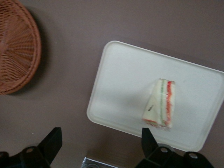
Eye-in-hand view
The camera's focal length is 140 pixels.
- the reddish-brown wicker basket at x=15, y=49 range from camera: 42 cm
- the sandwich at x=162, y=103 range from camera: 40 cm
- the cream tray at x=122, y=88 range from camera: 42 cm
